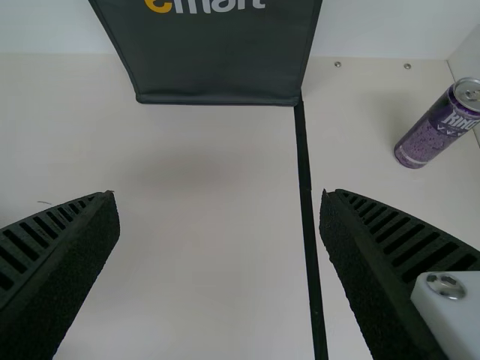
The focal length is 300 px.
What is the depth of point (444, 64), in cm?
59.7
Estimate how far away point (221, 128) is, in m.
0.52
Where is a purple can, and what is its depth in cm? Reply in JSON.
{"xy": [454, 114], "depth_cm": 36.9}
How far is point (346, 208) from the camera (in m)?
0.10
